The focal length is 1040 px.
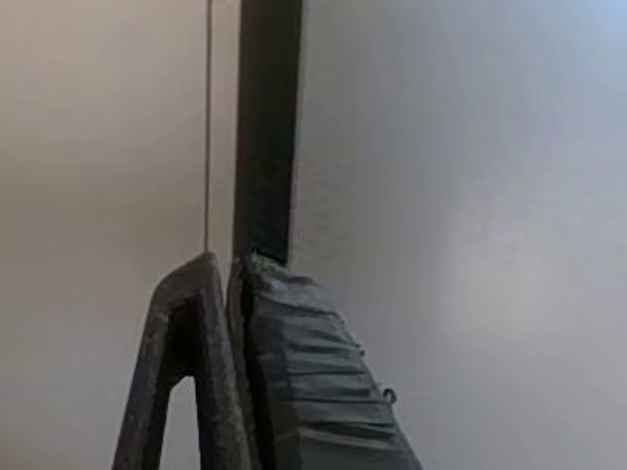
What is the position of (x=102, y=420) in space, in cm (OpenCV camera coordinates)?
(-17.8, 15.4, 84.0)

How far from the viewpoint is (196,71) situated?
66.6cm

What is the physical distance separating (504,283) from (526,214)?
0.047 metres

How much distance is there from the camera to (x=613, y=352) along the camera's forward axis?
24.97 inches

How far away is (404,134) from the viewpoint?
1.905 feet

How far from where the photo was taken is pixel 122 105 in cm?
68.1

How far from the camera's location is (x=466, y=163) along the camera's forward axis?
584 mm

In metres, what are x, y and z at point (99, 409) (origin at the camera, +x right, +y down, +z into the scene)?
(-0.179, 0.143, 0.831)

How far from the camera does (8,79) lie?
680mm

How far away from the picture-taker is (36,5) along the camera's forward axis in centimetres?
65.0

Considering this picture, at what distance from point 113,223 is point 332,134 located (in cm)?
21.2

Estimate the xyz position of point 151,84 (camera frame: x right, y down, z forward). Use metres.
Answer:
(-0.108, -0.096, 0.671)

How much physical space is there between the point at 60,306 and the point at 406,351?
0.906 feet

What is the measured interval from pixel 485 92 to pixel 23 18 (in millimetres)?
294

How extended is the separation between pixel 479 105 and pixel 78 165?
28.4 cm

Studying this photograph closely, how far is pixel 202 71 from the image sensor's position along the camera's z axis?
0.666 m

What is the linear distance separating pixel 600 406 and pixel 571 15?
0.803ft

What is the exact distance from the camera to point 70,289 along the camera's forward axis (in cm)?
76.5
